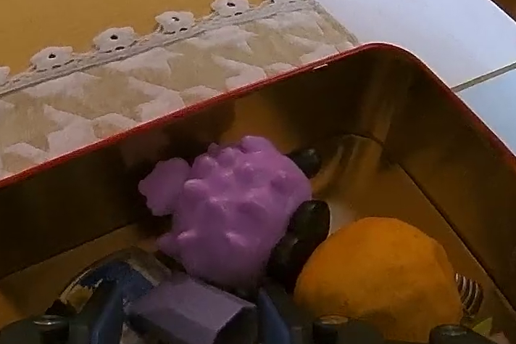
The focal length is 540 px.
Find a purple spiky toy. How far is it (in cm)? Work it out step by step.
Pixel: (230, 202)
Opposite edges: (177, 259), (269, 141)
Size in pixels = sqrt((269 - 177)^2 + (259 - 141)^2) = 150 px
True size ≈ 4.8 cm
Depth = focal length * true size / size in pixels = 540 * 4.8 / 150 = 17.3 cm
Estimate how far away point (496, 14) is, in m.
0.311
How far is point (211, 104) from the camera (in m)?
0.172
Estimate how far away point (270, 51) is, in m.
0.275
